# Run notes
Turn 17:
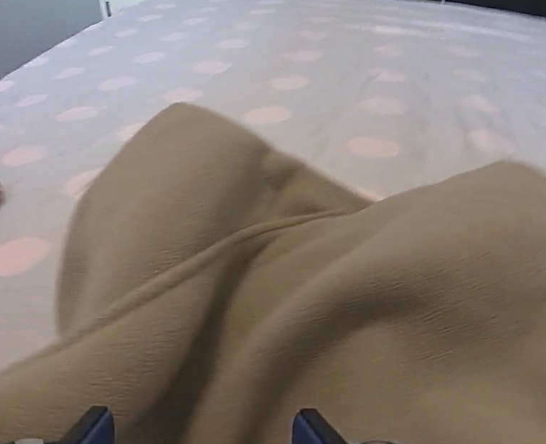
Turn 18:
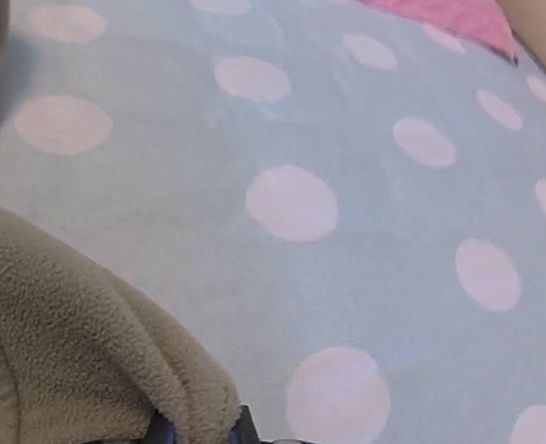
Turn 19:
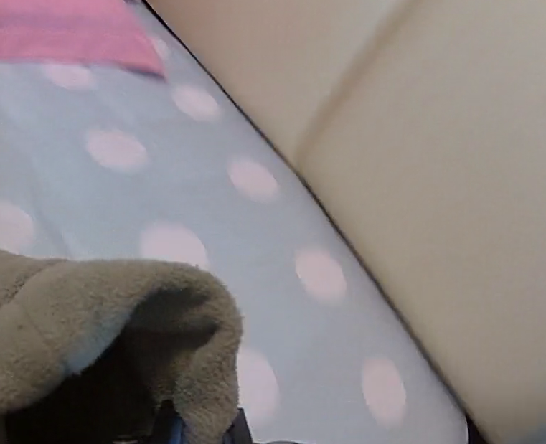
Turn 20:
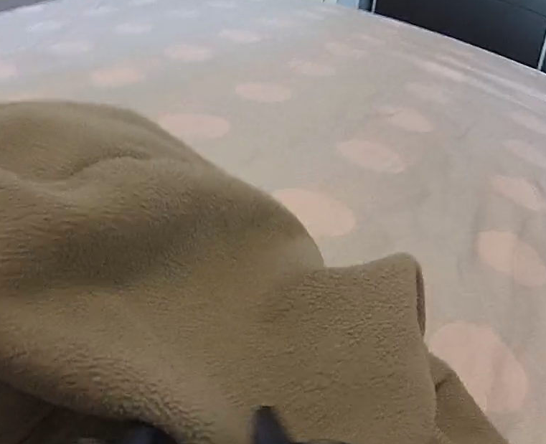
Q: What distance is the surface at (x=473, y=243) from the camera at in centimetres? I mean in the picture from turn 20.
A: 42.8 centimeters
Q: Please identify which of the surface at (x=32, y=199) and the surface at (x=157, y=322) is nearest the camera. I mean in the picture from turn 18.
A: The surface at (x=157, y=322)
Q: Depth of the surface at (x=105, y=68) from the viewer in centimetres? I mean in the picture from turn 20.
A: 67.1 centimeters
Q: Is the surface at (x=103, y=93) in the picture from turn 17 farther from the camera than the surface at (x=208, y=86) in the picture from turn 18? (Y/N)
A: Y
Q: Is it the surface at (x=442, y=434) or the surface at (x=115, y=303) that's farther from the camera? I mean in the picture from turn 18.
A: The surface at (x=442, y=434)
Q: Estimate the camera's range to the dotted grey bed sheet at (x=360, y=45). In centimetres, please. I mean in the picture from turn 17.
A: 102.5 centimeters
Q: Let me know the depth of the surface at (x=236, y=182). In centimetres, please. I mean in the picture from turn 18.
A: 38.2 centimeters
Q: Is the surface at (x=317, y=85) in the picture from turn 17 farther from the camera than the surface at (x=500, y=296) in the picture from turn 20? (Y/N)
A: Y
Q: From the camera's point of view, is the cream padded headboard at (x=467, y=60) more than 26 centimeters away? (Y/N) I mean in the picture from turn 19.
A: Y
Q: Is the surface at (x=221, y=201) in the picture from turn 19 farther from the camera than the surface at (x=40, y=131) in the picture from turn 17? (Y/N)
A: N
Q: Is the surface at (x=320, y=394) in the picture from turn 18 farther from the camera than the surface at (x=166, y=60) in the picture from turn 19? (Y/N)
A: N
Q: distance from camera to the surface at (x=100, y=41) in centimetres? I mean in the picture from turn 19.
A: 65.7 centimeters
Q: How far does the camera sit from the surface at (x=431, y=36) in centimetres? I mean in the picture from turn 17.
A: 108.2 centimeters
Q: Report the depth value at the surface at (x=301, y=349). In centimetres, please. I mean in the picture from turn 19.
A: 52.8 centimeters
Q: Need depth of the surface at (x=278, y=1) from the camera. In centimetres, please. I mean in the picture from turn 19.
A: 67.8 centimeters
